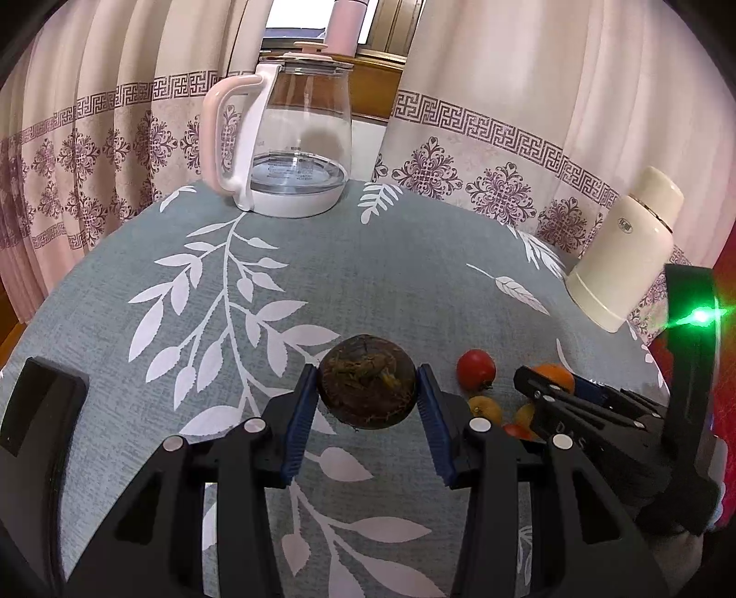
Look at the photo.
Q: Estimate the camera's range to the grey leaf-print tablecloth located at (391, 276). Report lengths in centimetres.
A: about 26.0 centimetres
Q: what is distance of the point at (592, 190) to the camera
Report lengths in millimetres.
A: about 414 millimetres
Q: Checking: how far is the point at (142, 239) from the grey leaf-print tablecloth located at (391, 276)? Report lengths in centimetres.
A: about 25.1 centimetres
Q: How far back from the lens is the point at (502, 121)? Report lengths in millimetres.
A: about 382 millimetres
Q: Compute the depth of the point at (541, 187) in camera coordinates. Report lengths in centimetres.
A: about 42.4 centimetres
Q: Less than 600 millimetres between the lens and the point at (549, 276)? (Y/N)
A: Y
